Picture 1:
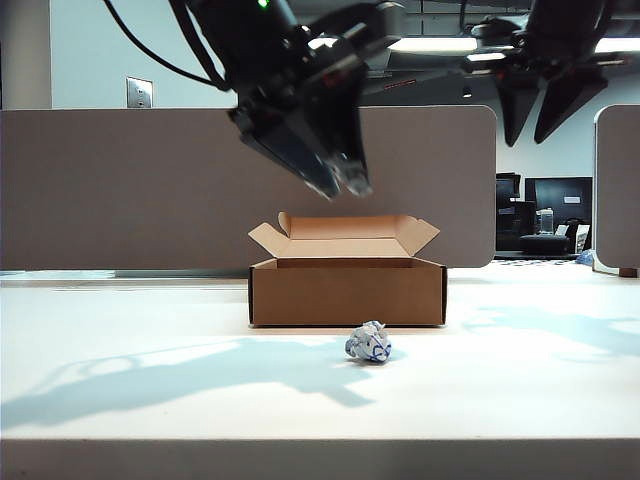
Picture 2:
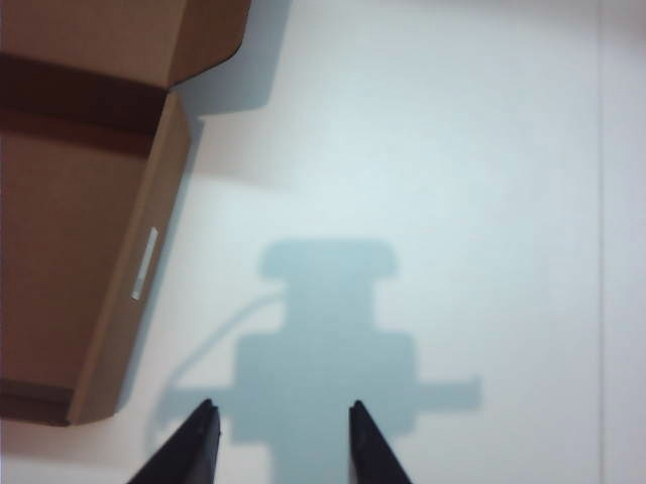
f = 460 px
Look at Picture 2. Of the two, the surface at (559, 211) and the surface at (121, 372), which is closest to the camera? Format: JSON {"value": "surface at (121, 372)"}
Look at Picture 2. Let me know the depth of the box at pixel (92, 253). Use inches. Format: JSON {"value_in": 11.8}
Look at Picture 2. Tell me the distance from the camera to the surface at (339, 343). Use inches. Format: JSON {"value_in": 12.0}
